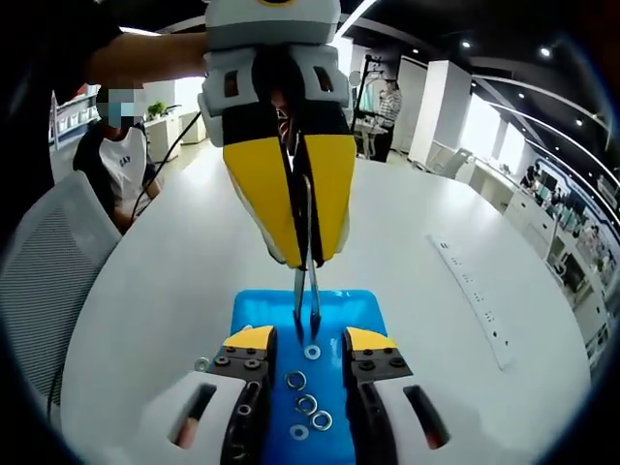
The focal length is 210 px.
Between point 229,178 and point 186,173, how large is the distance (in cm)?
14.1

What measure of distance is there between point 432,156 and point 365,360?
4071 mm

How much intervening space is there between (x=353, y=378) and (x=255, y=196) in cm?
7.7

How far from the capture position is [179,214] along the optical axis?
0.316 meters

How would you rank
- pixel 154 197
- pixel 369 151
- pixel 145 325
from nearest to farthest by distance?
pixel 145 325, pixel 154 197, pixel 369 151

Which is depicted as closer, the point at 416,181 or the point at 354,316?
the point at 354,316

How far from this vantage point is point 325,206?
70 millimetres

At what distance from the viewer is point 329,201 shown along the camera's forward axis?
0.070 metres

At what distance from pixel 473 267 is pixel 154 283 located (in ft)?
1.700

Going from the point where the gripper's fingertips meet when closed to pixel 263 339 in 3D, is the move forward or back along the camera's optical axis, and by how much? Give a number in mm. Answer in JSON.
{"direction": "back", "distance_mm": 38}

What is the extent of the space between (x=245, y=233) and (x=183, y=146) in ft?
13.804

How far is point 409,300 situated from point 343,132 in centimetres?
23.4

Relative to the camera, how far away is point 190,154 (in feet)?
9.229

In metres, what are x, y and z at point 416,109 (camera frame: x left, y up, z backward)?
(-2.197, 2.672, -3.289)

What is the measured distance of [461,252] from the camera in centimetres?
33.1

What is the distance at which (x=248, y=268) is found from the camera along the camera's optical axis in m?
0.247

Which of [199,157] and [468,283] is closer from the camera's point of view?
[468,283]

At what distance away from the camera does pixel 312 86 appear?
0.079m

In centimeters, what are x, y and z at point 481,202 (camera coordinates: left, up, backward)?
(-71.1, 14.2, -62.8)

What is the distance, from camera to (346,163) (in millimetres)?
73

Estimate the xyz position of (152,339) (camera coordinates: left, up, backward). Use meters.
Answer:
(0.166, -0.107, -0.145)

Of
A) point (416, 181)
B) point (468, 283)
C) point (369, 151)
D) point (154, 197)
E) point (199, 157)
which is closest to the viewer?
point (468, 283)

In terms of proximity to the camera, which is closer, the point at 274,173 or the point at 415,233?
the point at 274,173

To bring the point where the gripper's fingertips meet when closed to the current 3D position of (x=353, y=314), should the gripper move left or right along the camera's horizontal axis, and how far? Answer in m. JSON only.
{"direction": "right", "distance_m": 0.036}

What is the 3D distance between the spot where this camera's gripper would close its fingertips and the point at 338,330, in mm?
78

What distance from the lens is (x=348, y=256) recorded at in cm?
28.9

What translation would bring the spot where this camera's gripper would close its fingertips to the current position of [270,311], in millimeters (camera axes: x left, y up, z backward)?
(41, -5, -47)
